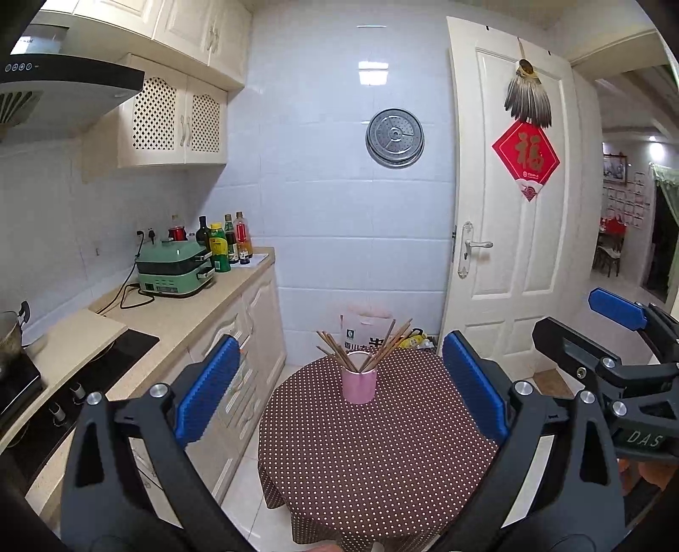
[request] Hey, which is nearer the camera, the point at <475, 237> or the point at <388, 466>? Tell me briefly.
[reply] The point at <388, 466> is nearer.
[request] Hey, which is nearer the camera, the point at <496, 137> or the point at <558, 261>? Tell me briefly.
[reply] The point at <496, 137> is nearer.
[request] Hey, which is nearer the camera, the point at <368, 187> or the point at <490, 133>? Tell me briefly.
[reply] The point at <490, 133> is nearer.
[request] Report the depth value at the point at <270, 442>. Measure in inches. Tell me briefly.
[reply] Its depth is about 17.2 inches.
[request] How far is the point at <388, 466> to the point at <368, 187> (inches)? Tell me briefly.
[reply] About 44.7 inches, straight-line.
[request] Checking: how far is the point at <475, 237> from the point at <490, 133> (inches)? Tell me briefly.
[reply] ~18.0 inches
